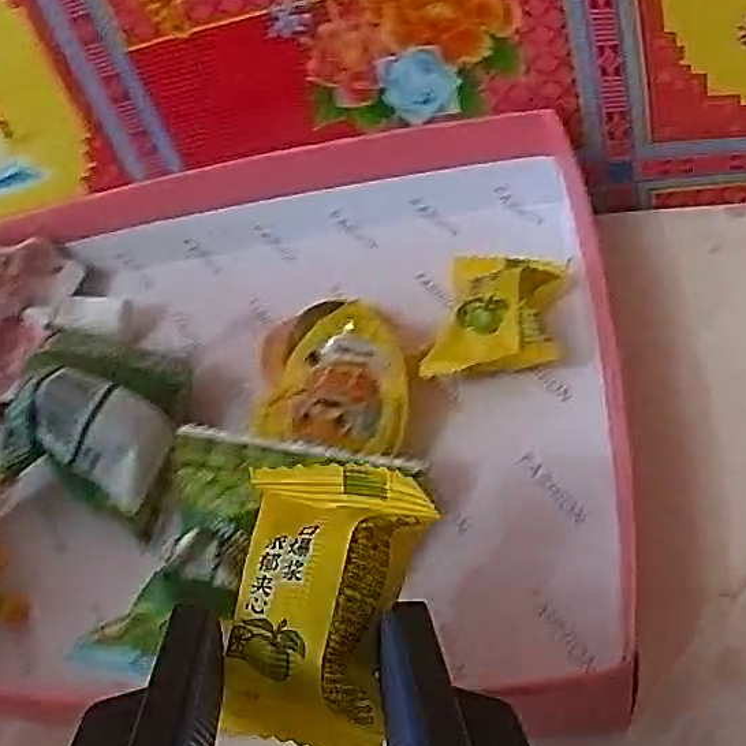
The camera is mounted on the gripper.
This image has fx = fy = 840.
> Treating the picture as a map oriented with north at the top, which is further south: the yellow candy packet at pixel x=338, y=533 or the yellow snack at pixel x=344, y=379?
The yellow candy packet.
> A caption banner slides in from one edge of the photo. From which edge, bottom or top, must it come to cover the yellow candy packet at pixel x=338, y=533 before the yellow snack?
Bottom.
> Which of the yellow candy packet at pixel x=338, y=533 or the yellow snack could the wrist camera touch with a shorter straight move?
The yellow candy packet.
